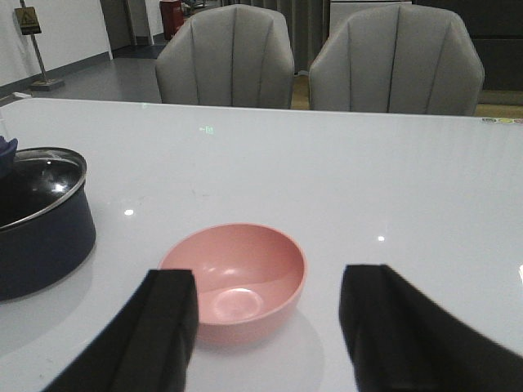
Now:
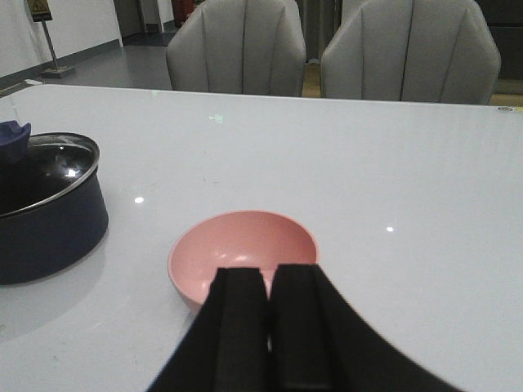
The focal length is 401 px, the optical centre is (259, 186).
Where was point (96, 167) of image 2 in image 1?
[83, 181]
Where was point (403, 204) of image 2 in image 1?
[390, 215]
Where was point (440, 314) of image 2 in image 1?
hidden
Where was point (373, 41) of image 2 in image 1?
[360, 54]
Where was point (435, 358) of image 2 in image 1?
hidden
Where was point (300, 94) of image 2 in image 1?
[289, 106]
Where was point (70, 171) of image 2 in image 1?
[57, 186]
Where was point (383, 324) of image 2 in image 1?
hidden
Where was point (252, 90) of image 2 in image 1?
[242, 102]
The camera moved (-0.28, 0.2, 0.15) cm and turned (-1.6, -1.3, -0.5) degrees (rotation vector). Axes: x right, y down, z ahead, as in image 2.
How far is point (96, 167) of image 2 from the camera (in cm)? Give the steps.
Same point in image 1: (83, 181)
Lens distortion: small
With the camera's turn undone = (83, 181) rotated by (1.6, 1.3, 0.5) degrees = (94, 168)
Shift in x = 94 - 96 = -2 px, too small to triangulate
Depth ~ 45.1 cm
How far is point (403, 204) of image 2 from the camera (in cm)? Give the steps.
Same point in image 1: (390, 215)
Lens distortion: small
With the camera's turn undone = (390, 215) rotated by (1.6, 1.3, 0.5) degrees = (400, 205)
Shift in x = 400 - 403 = -3 px, too small to triangulate
Depth ~ 51.6 cm
